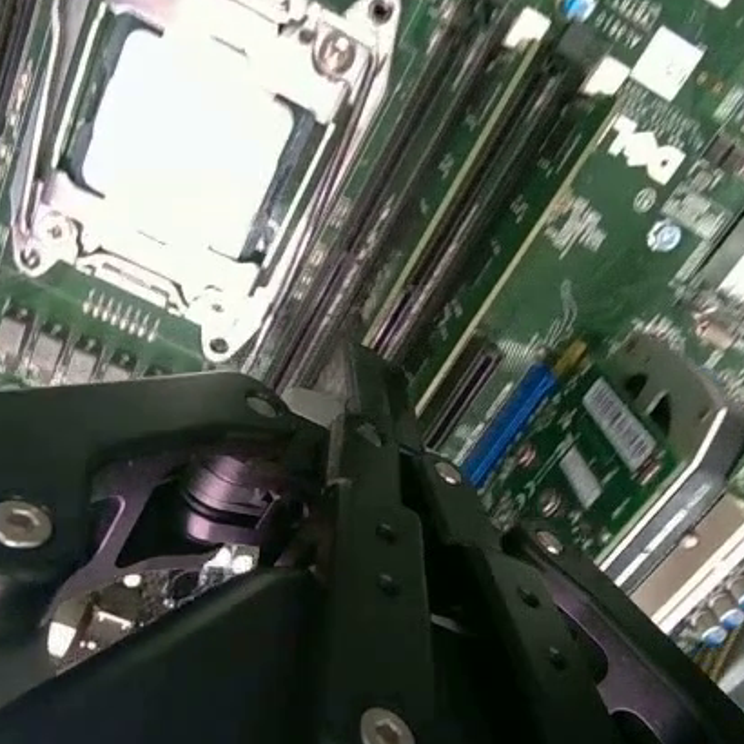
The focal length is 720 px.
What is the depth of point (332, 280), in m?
0.196
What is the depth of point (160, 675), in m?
0.067
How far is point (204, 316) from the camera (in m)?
0.198
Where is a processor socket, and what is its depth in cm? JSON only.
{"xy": [205, 117], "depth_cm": 17.0}
